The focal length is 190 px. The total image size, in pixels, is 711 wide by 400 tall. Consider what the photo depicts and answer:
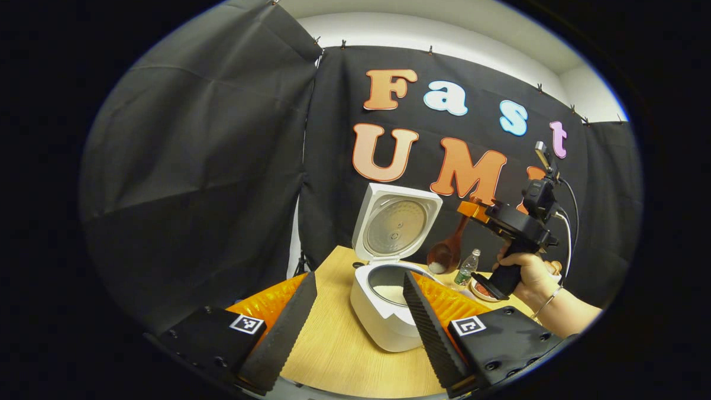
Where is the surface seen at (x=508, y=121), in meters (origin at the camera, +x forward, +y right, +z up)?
(0.682, 0.822, 0.481)

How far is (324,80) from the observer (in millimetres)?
912

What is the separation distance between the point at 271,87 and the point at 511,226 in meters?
0.943

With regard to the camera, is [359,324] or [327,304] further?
[327,304]

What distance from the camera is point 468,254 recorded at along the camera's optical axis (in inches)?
33.36

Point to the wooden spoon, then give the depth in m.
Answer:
(448, 251), 0.377 m

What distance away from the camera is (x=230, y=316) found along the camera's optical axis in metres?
0.063

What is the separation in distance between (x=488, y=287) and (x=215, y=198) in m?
0.763

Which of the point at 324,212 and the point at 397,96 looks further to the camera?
the point at 324,212

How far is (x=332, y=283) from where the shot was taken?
2.035ft

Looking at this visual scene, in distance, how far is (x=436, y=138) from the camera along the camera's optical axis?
2.703ft

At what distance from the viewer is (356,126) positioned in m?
0.927

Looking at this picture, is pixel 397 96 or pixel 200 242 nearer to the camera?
pixel 200 242

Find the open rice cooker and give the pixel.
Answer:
[390,291]

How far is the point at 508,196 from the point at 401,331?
91.0 centimetres

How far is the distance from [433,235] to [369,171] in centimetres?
49.9

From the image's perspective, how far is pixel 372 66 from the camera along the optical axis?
2.760 feet

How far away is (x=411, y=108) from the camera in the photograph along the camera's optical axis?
0.833 meters

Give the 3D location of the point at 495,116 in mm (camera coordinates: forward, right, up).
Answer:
(704, 739, 501)
